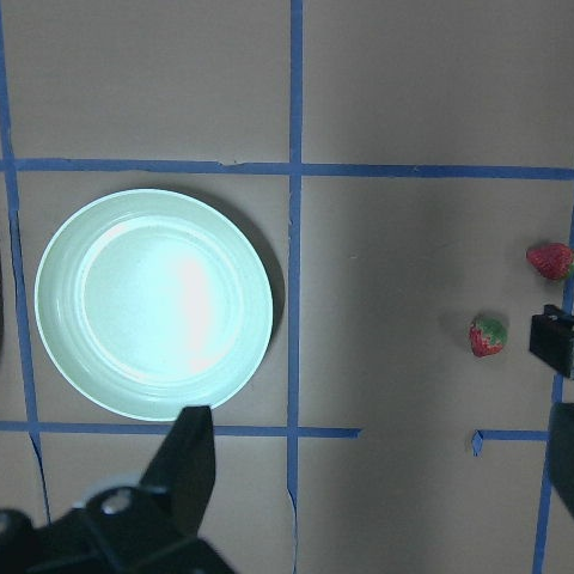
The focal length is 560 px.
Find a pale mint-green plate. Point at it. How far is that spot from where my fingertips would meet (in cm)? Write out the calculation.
Where the fingertips would meet: at (380, 420), depth ≈ 15.9 cm
Pale mint-green plate: at (153, 293), depth ≈ 48.4 cm
Ahead = object depth - fingertip depth = 48.4 - 15.9 = 32.5 cm
Right of the fingertips ≈ -17.2 cm
Down from the fingertips ≈ -3.1 cm
Total distance = sqrt(ahead^2 + right^2 + down^2) = sqrt(32.5^2 + (-17.2)^2 + (-3.1)^2) = 36.9 cm
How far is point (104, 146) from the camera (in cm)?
46.2
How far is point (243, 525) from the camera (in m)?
0.54
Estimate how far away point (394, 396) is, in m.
0.51
